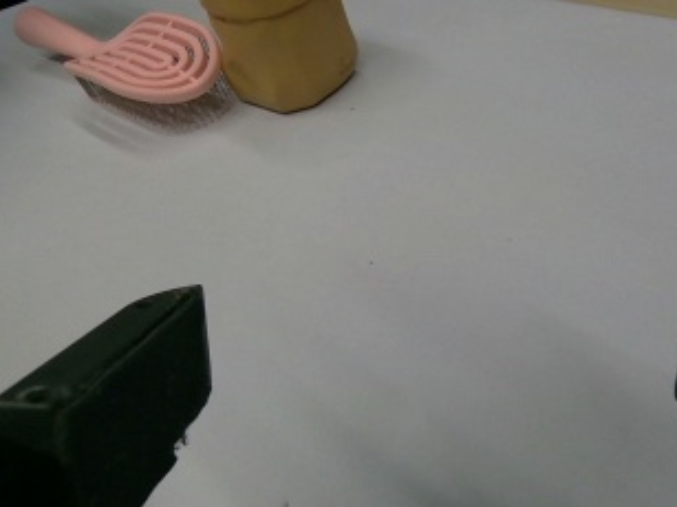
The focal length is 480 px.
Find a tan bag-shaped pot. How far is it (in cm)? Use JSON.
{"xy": [285, 38], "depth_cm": 26.0}
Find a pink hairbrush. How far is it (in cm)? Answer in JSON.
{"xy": [148, 71], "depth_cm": 28.5}
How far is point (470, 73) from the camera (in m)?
0.302
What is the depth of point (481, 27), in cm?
34.3
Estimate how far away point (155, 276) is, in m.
0.218
